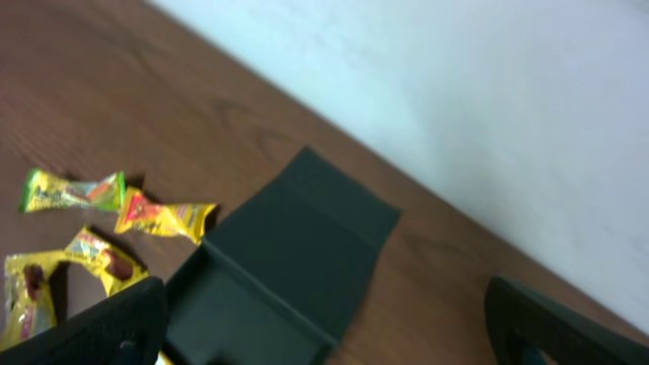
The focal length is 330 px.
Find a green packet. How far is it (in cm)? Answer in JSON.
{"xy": [51, 192], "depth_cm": 42.0}
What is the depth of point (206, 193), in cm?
49.7
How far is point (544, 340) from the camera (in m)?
0.071
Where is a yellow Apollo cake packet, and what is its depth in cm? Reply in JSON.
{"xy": [174, 219], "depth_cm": 43.5}
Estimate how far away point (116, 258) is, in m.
0.411
